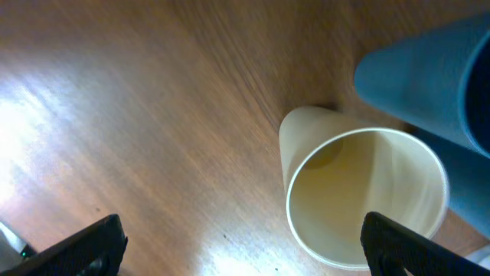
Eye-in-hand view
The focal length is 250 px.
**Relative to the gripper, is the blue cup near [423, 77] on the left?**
no

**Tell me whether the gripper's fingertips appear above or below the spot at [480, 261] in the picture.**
above

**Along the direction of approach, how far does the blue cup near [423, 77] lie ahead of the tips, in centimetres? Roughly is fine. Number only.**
9

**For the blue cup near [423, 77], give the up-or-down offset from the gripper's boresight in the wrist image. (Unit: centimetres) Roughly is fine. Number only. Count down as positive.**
-4

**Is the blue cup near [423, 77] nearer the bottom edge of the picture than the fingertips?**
no

